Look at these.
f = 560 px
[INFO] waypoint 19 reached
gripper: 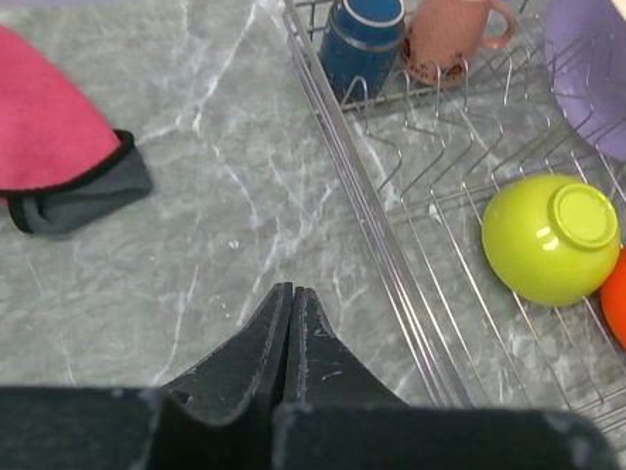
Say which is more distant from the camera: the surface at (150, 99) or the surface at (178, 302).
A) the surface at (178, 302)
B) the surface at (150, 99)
B
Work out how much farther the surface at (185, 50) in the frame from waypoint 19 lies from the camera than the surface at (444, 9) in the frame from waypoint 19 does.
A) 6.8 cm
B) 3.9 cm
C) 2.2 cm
A
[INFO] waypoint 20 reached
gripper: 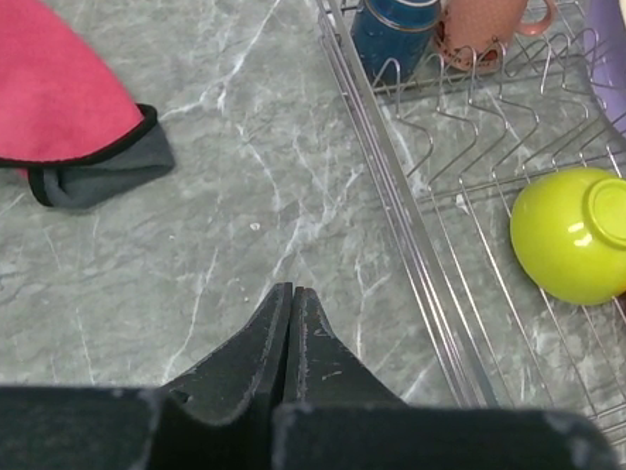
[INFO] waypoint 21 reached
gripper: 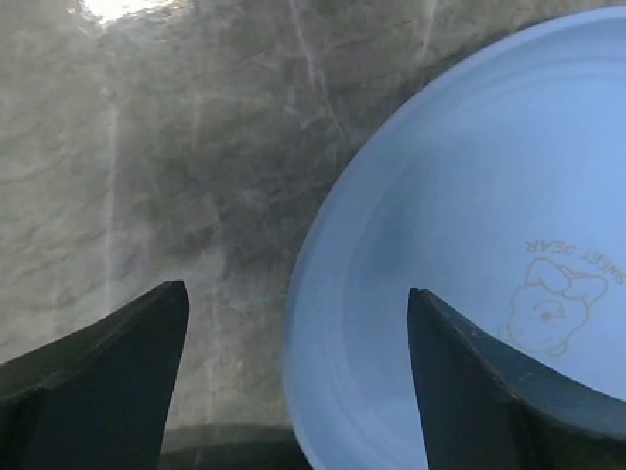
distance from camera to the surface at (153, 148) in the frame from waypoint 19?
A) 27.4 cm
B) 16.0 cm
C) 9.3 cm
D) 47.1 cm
D
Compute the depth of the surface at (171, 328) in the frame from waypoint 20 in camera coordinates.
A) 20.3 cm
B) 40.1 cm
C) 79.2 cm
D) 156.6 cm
B
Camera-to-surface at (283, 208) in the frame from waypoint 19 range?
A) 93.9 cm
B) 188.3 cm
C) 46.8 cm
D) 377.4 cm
C
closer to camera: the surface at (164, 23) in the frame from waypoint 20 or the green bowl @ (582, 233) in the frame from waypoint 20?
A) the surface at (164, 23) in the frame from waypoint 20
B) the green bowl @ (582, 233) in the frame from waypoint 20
B
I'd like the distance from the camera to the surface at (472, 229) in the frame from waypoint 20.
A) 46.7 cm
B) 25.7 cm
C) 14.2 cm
A
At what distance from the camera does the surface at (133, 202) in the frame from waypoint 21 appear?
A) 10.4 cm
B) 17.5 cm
B
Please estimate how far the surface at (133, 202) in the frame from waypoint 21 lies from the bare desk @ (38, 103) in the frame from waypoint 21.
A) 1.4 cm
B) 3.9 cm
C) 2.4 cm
B
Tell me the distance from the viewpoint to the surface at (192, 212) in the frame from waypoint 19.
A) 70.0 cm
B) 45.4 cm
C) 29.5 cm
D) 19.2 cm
B
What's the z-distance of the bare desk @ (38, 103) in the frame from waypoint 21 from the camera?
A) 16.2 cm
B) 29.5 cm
A
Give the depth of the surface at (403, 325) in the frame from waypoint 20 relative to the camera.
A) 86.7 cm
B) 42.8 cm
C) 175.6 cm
B
